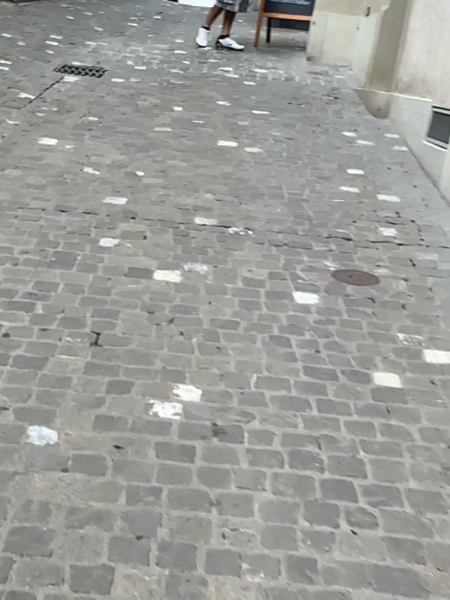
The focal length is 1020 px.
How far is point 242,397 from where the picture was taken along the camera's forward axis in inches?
111

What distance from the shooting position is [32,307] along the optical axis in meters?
3.27

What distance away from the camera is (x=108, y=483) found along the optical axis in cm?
233

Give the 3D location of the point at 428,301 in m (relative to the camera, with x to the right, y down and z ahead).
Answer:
(0.73, 0.01, 3.70)

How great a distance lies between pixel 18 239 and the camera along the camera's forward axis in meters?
3.87

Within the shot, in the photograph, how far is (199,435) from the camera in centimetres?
259

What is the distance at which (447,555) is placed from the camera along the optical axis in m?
2.21

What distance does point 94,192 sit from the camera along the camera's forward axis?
4570mm

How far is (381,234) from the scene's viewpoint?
4.46 metres

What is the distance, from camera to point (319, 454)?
2563mm
